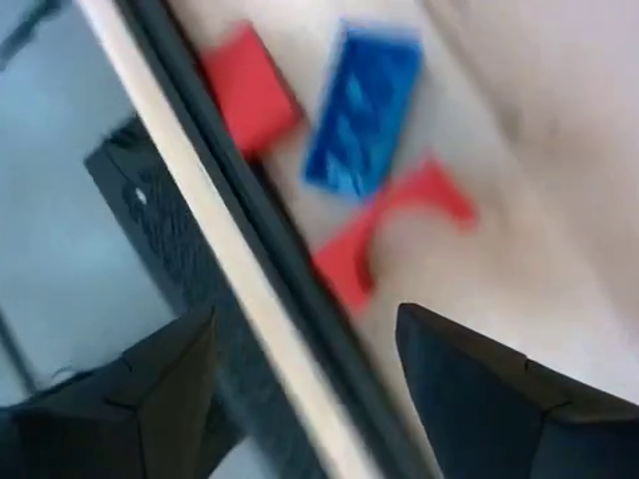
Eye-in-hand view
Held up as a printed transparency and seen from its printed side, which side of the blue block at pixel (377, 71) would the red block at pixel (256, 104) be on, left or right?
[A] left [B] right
[A]
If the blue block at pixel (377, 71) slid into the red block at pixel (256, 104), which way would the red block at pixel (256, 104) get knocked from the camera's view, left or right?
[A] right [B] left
[B]
